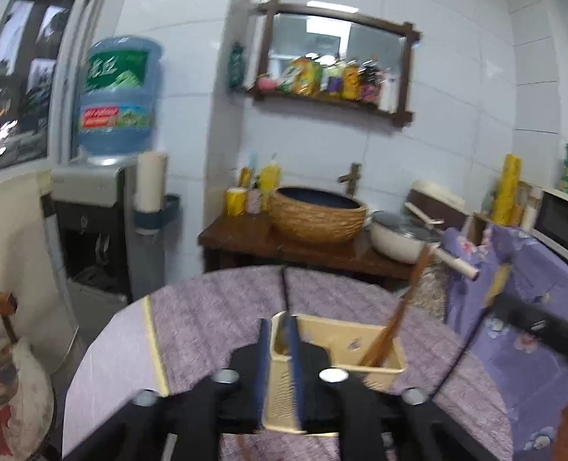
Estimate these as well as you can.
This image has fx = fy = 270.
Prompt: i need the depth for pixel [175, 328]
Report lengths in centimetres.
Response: 42.8 cm

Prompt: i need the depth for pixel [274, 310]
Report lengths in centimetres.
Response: 53.6 cm

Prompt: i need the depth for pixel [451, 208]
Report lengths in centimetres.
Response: 95.9 cm

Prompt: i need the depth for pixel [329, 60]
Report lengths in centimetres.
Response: 100.5 cm

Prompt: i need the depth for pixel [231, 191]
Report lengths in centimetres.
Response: 111.8 cm

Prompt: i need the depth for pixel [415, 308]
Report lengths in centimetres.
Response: 60.5 cm

